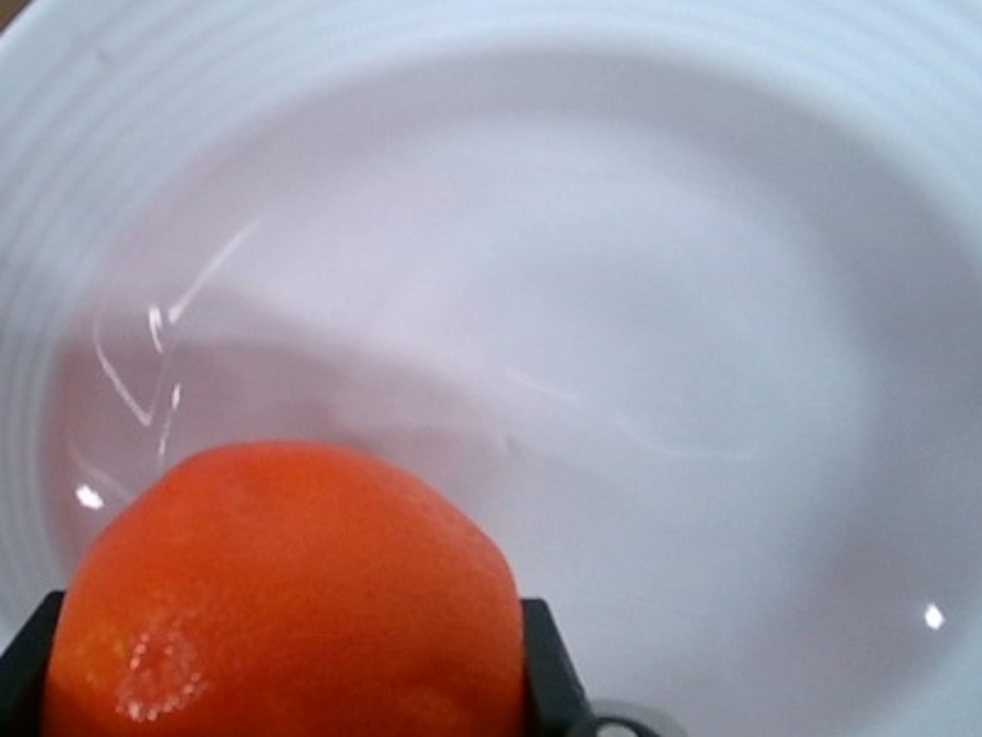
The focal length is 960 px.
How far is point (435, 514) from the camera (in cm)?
13.7
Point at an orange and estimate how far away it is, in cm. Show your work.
Pixel: (286, 681)
Endpoints: (50, 665), (521, 665)
Size in pixels = 521 - 50 = 471 px
Real size ~ 6.2 cm
Depth = focal length * real size / size in pixels = 960 * 6.2 / 471 = 12.6 cm
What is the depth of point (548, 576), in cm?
18.8
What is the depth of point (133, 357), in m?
0.17
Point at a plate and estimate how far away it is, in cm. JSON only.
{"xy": [634, 158], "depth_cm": 14.9}
